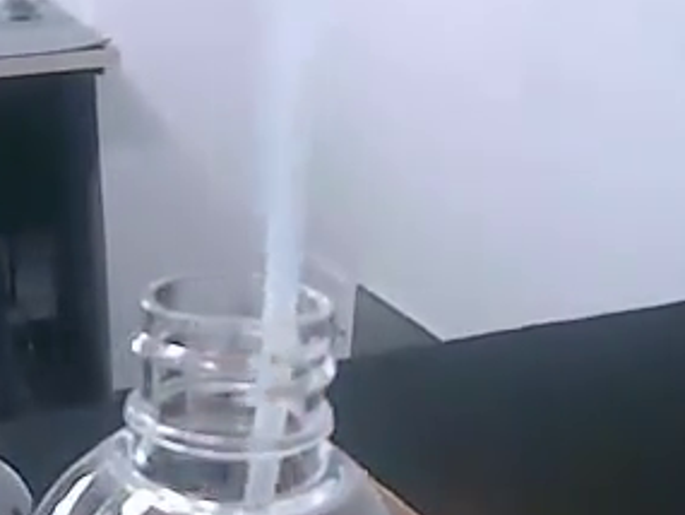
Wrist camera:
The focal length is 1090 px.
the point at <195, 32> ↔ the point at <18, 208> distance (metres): 0.36
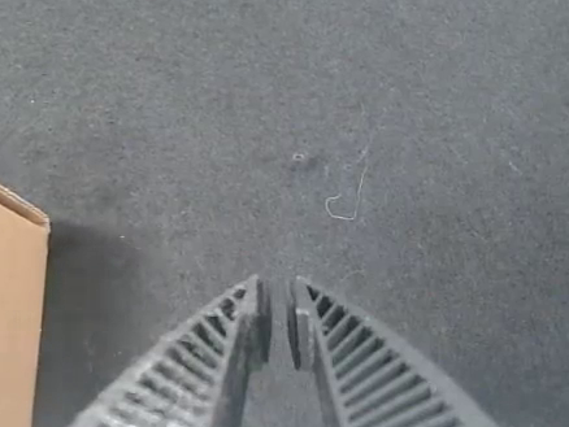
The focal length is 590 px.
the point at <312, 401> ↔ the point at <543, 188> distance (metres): 0.10
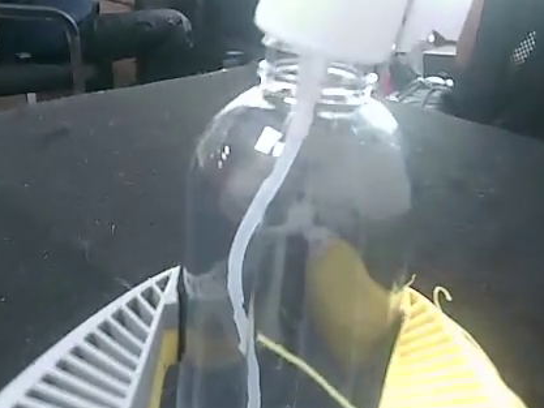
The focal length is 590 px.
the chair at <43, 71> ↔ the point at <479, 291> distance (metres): 1.64
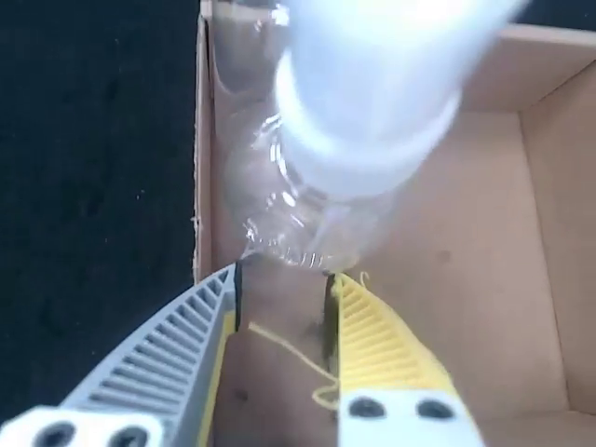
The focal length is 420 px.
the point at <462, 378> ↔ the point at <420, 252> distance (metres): 0.05
